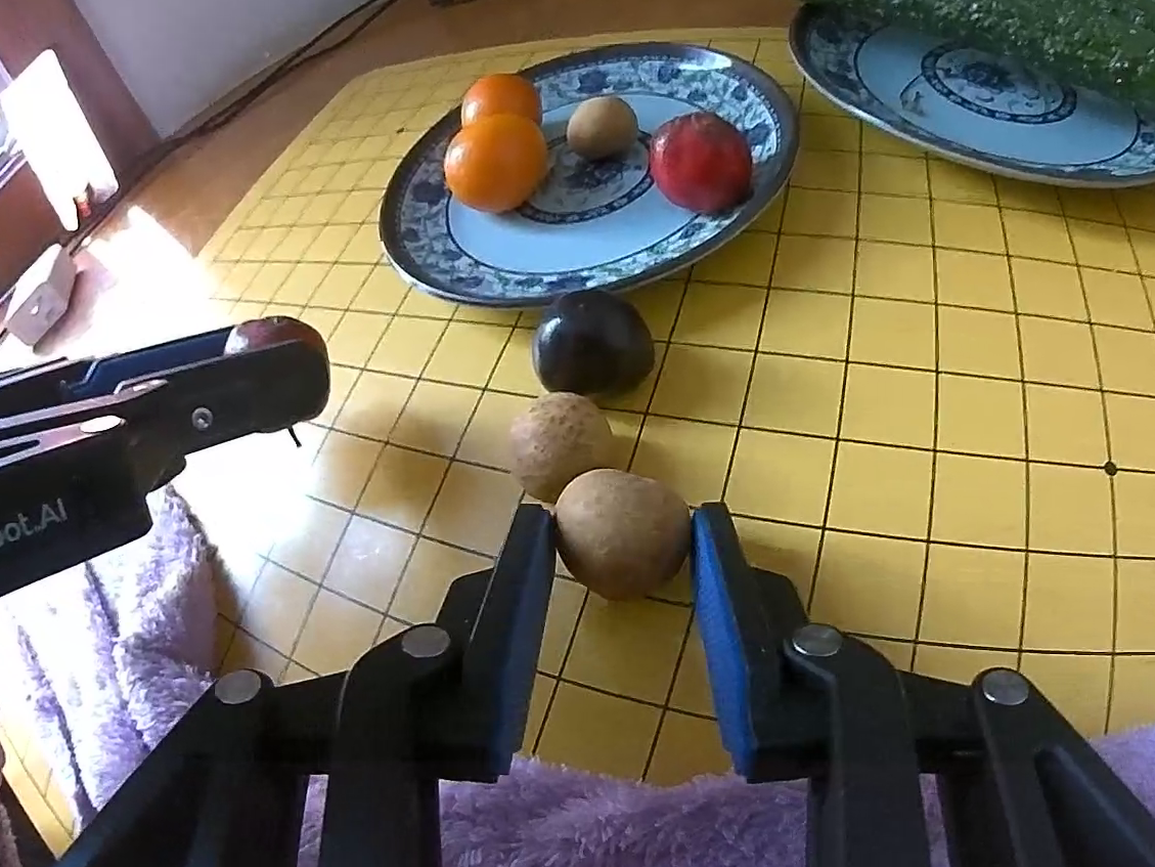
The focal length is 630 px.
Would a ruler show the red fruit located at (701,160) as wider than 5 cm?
nope
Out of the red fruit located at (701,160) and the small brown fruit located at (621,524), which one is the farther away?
That would be the red fruit.
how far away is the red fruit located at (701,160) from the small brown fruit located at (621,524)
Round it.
Straight line: 0.10 m.
